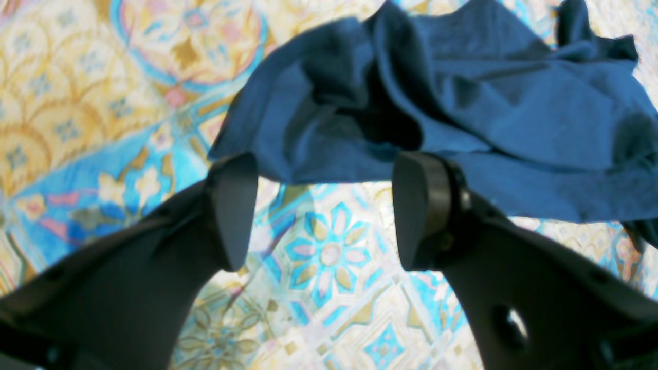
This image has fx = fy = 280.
Looking at this photo, is the point at (x=30, y=220) farther from the camera than the point at (x=357, y=356)? Return a boolean. -> false
Could you estimate how far the point at (x=76, y=239) is from the camera? -> 14.7 centimetres
When you look at this picture and think about how far things are from the camera, which would you say is nearer, the point at (x=419, y=246) or the point at (x=566, y=229)? -> the point at (x=419, y=246)
How far back from the lens is the point at (x=134, y=167)? -> 15.9 centimetres
How far off is the point at (x=274, y=22) from whoever took this picture? -> 19.2 centimetres
How far from the point at (x=357, y=356) is the point at (x=566, y=229)? -> 23.4 centimetres
